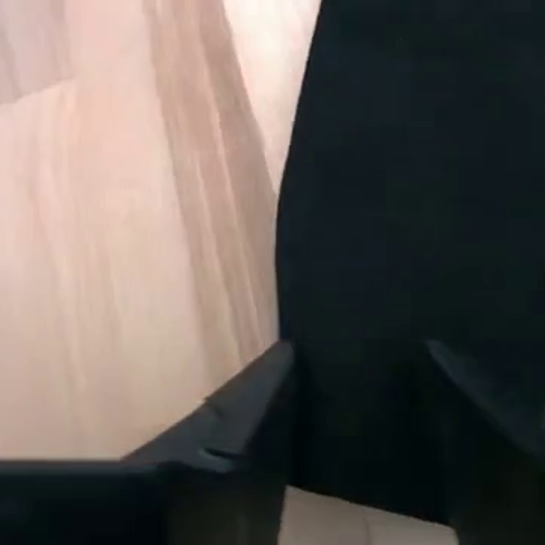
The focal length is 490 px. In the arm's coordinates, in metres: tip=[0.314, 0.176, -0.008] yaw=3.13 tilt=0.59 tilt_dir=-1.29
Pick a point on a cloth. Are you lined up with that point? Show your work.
Cloth: pixel (358, 303)
Going straight down, the gripper lands at: (360, 360)
Offset right in the image ≈ -0.001 m
Offset up in the image ≈ 0.012 m
Image right, in the arm's axes = (cos(yaw), sin(yaw)) = (cos(3.13), sin(3.13)) = (-1.000, 0.012)
Image up, in the arm's axes = (-sin(yaw), cos(yaw)) = (-0.012, -1.000)
Move = offset right × image right + offset up × image up = -0.001 × (-1.000, 0.012) + 0.012 × (-0.012, -1.000) = (0.001, -0.012) m
New position = tip + move = (0.314, 0.176) + (0.001, -0.012) = (0.315, 0.164) m
Distance to move = √(0.001² + (-0.012)²) = 0.012 m
Lined up (within 0.02 m)? 0.012 < 0.02, so yes
